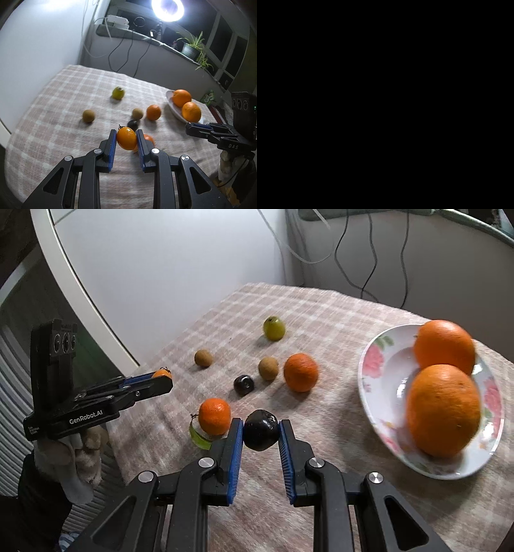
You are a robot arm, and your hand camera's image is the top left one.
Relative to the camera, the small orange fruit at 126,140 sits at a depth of 0.11 metres.
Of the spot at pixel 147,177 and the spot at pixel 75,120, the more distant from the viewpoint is the spot at pixel 75,120.
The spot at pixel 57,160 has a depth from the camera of 0.11 metres.
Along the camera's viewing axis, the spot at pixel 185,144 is 0.22 metres out.
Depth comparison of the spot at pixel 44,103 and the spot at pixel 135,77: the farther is the spot at pixel 135,77.
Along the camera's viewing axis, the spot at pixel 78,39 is 0.37 metres out.
